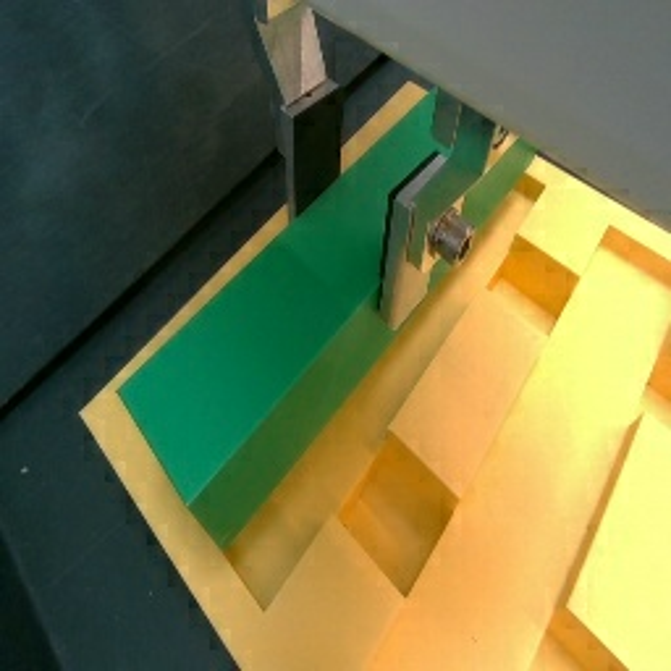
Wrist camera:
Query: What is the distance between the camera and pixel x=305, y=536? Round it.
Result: 6 inches.
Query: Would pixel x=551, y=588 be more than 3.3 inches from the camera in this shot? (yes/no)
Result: Yes.
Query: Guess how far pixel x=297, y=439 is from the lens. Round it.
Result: 5 inches.
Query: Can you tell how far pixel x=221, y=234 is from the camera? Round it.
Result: 11 inches.
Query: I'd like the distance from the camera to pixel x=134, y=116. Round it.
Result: 10 inches.
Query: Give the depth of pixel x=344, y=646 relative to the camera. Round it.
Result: 5 inches.
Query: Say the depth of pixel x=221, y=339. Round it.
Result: 5 inches.
